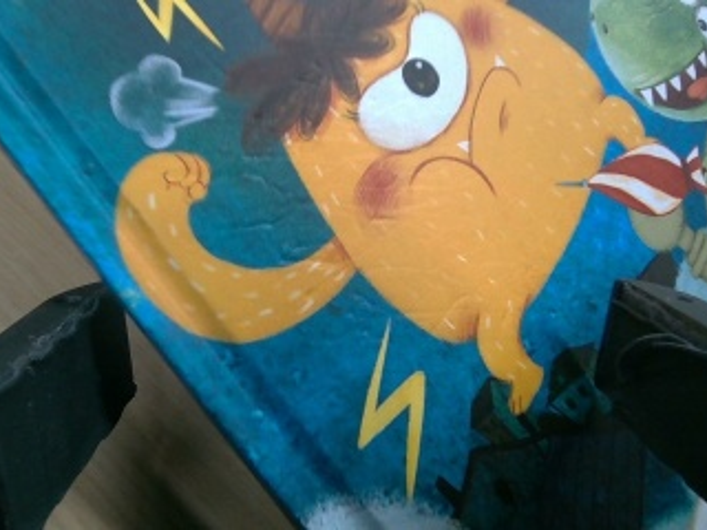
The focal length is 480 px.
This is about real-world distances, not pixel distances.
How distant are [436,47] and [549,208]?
4.3 centimetres

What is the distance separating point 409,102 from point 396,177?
17 mm

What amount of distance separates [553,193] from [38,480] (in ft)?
0.35

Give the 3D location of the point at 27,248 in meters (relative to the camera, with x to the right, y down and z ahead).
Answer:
(-0.089, -0.005, 0.125)

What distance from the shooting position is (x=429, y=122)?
3.99 inches

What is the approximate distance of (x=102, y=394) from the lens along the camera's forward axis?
7.6 centimetres

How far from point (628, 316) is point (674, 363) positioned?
0.038 ft

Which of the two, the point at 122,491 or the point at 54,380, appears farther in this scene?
the point at 122,491

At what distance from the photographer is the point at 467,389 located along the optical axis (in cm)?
9.2

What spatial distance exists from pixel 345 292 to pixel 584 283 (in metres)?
0.05

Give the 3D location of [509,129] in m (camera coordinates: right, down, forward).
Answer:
(0.034, -0.030, 0.108)

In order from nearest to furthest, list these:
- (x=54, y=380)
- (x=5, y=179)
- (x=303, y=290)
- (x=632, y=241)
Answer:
(x=54, y=380)
(x=303, y=290)
(x=632, y=241)
(x=5, y=179)

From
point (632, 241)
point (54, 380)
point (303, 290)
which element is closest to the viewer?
point (54, 380)

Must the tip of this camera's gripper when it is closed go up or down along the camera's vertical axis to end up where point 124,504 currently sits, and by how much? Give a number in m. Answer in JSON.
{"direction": "down", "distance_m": 0.043}

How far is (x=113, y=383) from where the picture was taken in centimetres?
7.9

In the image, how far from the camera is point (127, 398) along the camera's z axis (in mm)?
83

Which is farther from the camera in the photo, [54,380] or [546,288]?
[546,288]

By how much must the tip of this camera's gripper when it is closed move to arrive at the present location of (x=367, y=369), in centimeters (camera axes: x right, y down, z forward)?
(0.1, 1.2, -2.6)

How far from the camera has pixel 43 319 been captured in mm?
68

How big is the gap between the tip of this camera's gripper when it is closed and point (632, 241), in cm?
6.3

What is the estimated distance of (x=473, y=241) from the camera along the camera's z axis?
99 millimetres

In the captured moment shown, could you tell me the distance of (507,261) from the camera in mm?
100

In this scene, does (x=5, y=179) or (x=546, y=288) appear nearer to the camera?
(x=546, y=288)

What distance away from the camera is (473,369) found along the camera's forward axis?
0.307 ft

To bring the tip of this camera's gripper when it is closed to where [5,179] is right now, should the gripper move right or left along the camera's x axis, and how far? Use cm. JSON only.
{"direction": "left", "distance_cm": 10.6}

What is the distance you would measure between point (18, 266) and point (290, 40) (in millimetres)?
92

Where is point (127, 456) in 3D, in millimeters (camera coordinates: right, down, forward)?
(-49, 41, 100)
